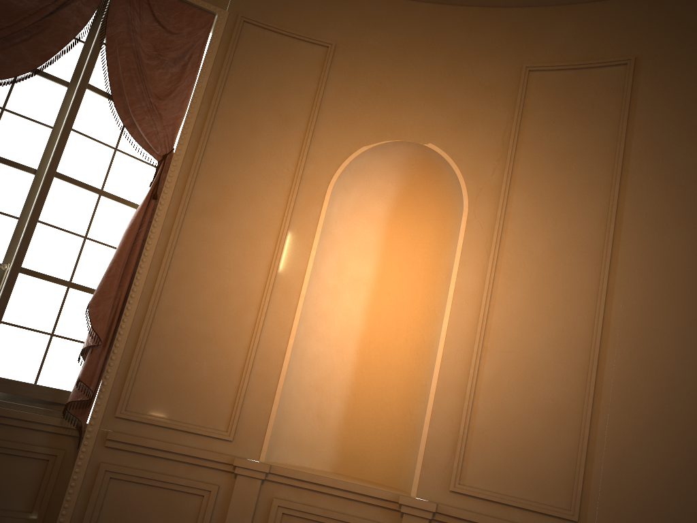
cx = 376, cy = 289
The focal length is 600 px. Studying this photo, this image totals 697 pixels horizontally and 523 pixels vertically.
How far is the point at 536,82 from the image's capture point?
405cm

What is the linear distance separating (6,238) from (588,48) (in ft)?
12.7

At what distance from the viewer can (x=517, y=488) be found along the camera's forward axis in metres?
3.33

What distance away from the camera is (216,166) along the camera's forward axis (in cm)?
399

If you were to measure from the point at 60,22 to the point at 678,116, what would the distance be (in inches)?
148

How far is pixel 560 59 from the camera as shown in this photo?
4.03 meters

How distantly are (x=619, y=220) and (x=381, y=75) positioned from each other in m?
1.92

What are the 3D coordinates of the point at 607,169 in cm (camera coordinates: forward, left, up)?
(367, -140, 73)

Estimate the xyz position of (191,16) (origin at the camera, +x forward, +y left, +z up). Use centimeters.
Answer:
(413, 126, 186)

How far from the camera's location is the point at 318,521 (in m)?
3.55

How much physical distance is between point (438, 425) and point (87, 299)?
231 centimetres

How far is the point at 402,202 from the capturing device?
4.45 m

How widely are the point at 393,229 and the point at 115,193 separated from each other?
1908mm

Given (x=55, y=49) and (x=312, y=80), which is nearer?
(x=55, y=49)

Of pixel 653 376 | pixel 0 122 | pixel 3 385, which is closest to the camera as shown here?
pixel 653 376

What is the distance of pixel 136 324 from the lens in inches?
145

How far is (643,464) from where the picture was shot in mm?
3073

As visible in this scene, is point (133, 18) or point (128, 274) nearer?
point (128, 274)

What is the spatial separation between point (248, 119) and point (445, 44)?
1497 mm

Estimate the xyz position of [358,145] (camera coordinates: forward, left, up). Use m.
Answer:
(4.14, 0.12, 0.99)

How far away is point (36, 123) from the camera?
3777 millimetres

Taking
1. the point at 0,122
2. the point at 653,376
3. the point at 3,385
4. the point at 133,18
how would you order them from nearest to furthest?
the point at 653,376, the point at 3,385, the point at 0,122, the point at 133,18

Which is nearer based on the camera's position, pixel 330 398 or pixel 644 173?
pixel 644 173
